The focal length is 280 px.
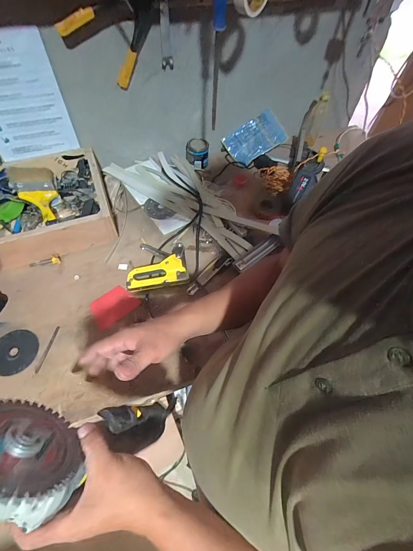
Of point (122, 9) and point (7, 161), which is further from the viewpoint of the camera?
point (7, 161)

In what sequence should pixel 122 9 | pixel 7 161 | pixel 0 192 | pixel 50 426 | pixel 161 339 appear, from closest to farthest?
pixel 50 426, pixel 161 339, pixel 122 9, pixel 0 192, pixel 7 161

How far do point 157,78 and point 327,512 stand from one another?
97.7cm

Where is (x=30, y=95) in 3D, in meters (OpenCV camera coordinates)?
(-0.445, -0.453, 0.696)

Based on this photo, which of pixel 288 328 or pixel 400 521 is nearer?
pixel 400 521

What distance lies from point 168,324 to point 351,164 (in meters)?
0.28

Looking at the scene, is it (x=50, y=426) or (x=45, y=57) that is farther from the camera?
(x=45, y=57)

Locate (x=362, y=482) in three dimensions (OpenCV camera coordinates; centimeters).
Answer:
(9.6, 12.8, 17.1)

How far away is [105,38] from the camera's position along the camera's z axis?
25.56 inches

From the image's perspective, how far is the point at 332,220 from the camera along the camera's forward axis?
0.872ft

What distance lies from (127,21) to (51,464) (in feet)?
2.73

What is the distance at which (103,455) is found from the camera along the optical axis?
11.09 inches

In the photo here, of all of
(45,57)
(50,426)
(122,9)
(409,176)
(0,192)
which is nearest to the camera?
(409,176)

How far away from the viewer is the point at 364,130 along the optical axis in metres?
1.17

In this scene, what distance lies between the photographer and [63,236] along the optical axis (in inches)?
27.40

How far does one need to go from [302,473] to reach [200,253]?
61.8 cm

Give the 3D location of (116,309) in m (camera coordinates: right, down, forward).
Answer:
(-0.220, 0.082, 0.674)

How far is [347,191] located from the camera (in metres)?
0.26

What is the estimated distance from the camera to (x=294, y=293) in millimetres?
263

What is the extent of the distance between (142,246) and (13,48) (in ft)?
1.69

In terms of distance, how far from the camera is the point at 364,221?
0.767 ft

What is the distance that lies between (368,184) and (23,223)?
2.650 ft

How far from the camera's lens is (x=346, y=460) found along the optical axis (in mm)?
181
